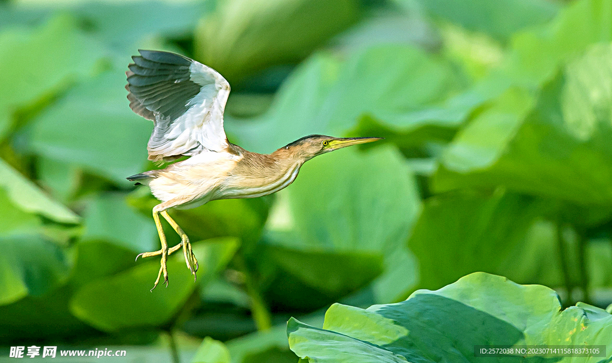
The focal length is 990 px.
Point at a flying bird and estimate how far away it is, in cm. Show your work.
Pixel: (204, 144)
Endpoints: (129, 65), (256, 197)
Size in the image = sqrt((256 - 129)^2 + (197 - 65)^2) = 183 px
True size ≈ 22.5 cm
Distance from the camera = focal length * true size / size in the image = 990 * 22.5 / 183 = 121.7 cm
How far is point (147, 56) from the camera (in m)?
1.19
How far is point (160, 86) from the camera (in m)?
1.24
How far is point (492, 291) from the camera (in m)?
1.70
